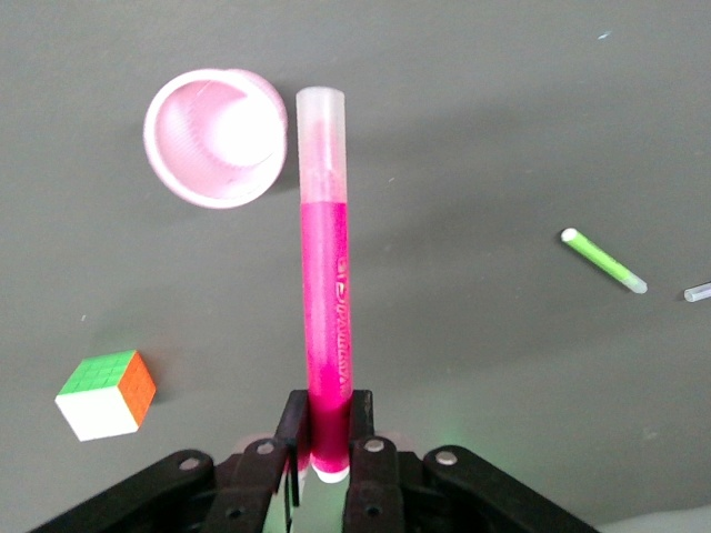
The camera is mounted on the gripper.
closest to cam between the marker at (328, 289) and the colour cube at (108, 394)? The marker
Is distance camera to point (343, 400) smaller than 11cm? No
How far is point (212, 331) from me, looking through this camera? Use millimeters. ~468mm
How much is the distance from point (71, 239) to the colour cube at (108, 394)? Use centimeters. ~15.5cm
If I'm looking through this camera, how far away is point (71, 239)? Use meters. ~0.404m
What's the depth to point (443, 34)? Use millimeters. ~357mm
